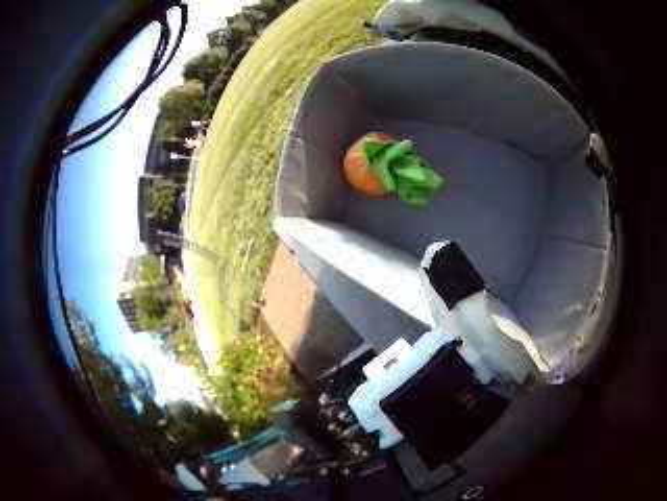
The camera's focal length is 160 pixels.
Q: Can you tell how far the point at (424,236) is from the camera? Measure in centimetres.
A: 21.7 centimetres.
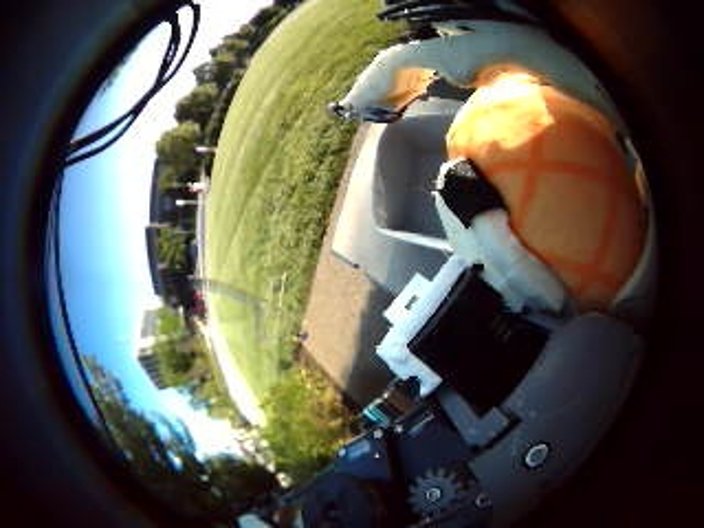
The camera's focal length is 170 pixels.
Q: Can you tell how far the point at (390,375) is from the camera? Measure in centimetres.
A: 114.0 centimetres.
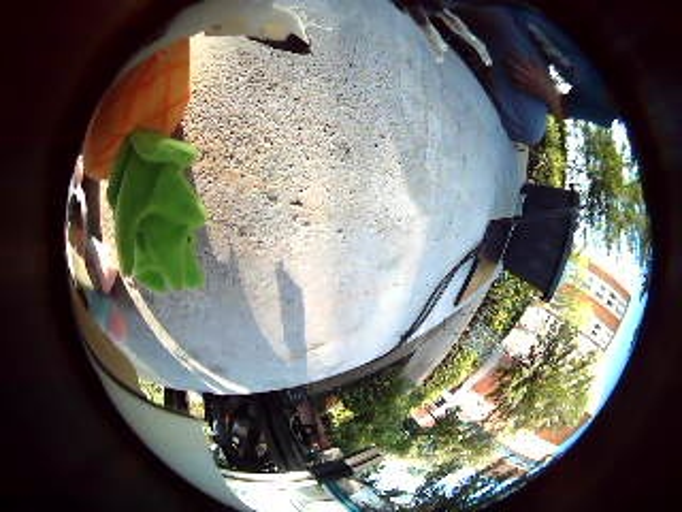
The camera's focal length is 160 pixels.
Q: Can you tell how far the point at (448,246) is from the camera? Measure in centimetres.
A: 23.0 centimetres.
